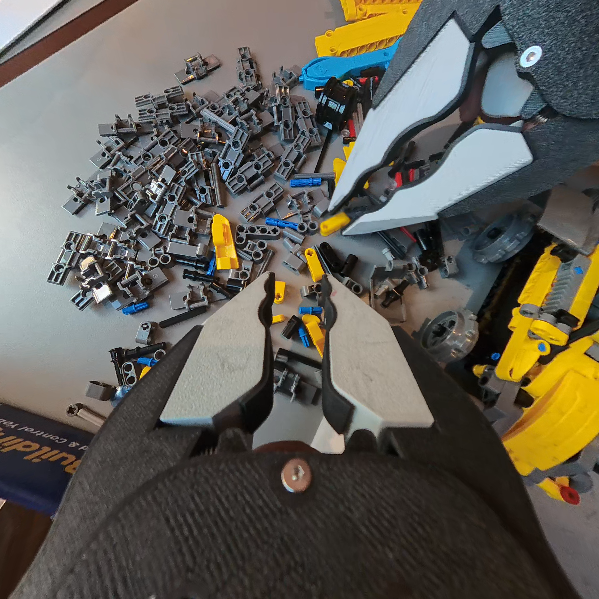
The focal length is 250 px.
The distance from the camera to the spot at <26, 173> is nineteen centimetres.
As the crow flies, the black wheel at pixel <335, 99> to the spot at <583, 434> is twenty-five centimetres.
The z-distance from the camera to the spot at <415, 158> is twenty-one centimetres.
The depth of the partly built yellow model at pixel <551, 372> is thirteen centimetres.
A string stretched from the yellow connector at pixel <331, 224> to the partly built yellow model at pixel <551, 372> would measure fifteen centimetres.
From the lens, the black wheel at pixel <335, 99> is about eighteen centimetres away.
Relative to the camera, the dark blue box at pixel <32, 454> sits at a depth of twelve centimetres.
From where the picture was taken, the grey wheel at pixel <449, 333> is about fifteen centimetres away.
